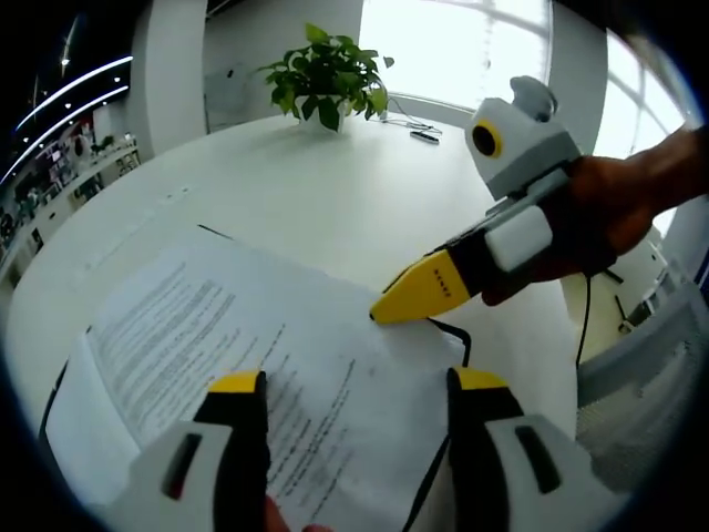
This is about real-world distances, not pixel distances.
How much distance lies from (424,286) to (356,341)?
6.0 centimetres

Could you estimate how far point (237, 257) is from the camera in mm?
197

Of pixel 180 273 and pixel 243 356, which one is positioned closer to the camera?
pixel 243 356

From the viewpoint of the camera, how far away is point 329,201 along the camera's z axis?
0.298m

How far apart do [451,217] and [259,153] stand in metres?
0.441

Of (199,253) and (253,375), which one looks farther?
(199,253)

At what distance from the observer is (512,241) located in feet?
0.283

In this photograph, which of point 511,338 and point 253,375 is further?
point 511,338

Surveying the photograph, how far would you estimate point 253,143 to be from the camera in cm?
54.9

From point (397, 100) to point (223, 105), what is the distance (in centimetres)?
226.0

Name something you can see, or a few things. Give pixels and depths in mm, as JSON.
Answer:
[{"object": "text", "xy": [223, 321], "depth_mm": 145}]

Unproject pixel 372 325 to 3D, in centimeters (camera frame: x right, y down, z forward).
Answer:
(1.0, 3.9, 15.2)

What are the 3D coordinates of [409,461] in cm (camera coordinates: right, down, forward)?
(2.7, 10.2, 8.8)

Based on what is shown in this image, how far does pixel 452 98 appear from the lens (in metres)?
1.567

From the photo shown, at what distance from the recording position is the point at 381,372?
12.6 centimetres

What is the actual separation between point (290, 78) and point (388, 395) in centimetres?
71.6

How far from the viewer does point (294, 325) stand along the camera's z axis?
0.490 ft

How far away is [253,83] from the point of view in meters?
1.913
